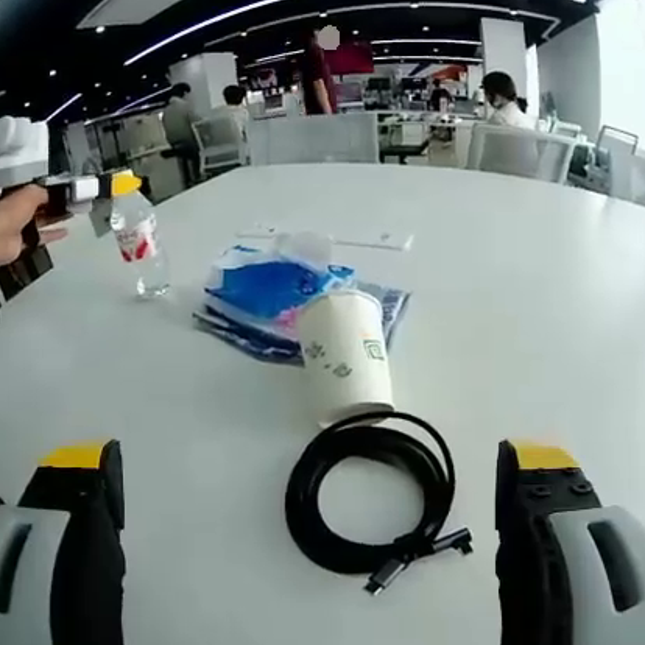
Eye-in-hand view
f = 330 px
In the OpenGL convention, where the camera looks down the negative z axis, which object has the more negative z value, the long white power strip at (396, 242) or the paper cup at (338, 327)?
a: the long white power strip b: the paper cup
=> a
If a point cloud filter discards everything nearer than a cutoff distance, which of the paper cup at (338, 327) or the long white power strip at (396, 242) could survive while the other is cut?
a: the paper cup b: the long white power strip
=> b
